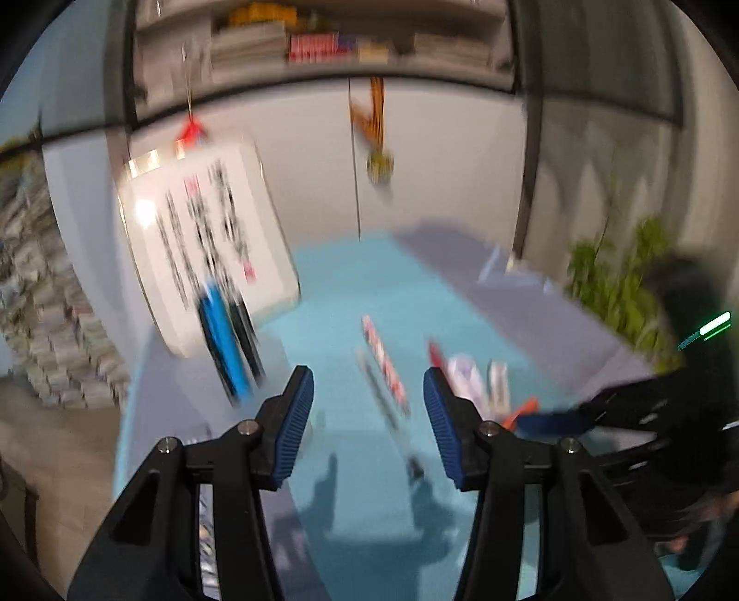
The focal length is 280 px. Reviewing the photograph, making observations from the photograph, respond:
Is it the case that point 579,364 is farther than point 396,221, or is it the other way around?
point 396,221

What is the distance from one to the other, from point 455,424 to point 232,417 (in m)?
0.217

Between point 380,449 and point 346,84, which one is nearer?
point 380,449

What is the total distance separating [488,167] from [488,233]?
0.702ft

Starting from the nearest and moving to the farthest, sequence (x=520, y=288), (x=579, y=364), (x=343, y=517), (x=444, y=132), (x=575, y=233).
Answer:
(x=343, y=517), (x=579, y=364), (x=520, y=288), (x=444, y=132), (x=575, y=233)

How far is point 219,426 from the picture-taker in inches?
8.32

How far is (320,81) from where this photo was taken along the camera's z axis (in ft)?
1.565

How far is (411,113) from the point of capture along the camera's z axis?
56.0cm

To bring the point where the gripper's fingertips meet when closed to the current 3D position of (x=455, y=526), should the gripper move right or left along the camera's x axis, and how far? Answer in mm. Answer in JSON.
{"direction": "right", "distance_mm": 57}

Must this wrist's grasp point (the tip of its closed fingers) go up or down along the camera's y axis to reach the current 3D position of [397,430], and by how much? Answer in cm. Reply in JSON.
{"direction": "down", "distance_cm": 6.8}

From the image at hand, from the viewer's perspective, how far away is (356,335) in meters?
0.308

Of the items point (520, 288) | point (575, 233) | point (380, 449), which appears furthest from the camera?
point (575, 233)

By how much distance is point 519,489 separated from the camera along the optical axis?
0.050 meters

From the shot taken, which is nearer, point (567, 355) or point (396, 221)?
point (567, 355)

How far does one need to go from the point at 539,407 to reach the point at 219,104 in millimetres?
739

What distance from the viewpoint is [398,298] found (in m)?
0.359

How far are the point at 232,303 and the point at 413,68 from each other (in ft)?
2.265

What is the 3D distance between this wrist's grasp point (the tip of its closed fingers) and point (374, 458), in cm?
10.3

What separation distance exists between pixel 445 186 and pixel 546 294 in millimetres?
457

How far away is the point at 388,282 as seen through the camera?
1.280 feet

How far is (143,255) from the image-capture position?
248mm

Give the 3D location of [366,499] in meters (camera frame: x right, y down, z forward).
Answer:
(-0.004, 0.138, 0.164)

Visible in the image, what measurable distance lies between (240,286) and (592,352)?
1.403ft

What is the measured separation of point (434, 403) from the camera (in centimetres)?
10.0

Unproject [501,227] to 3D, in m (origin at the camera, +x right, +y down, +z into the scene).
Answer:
(0.422, -0.241, 0.828)

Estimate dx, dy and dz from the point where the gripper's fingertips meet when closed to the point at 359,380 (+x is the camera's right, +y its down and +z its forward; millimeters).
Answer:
(-11, 38, 127)

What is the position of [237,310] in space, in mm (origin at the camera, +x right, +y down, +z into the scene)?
(-89, 6, 173)
